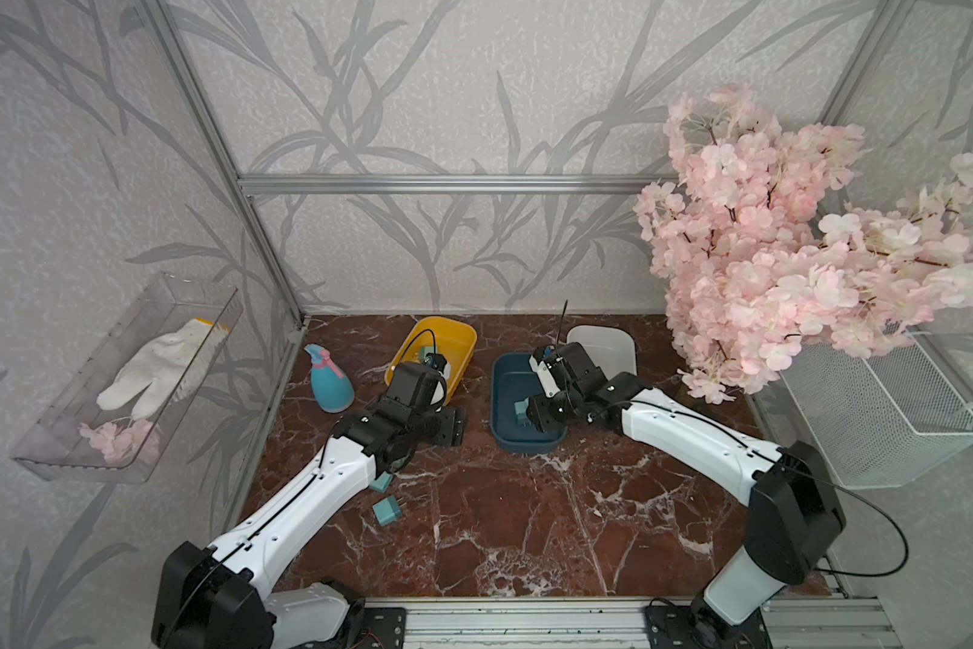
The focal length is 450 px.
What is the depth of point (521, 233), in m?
1.087
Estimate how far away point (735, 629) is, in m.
0.623
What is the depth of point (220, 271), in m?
0.936
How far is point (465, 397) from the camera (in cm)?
106.4
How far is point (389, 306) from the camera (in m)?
1.252
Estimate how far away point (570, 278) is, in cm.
119.5
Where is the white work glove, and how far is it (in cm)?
(169, 366), 69.7 cm
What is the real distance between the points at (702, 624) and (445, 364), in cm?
55.2
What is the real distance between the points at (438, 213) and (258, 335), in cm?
52.8
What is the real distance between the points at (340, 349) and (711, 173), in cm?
92.0
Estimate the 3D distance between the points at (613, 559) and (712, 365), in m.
0.417
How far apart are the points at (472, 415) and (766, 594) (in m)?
0.633
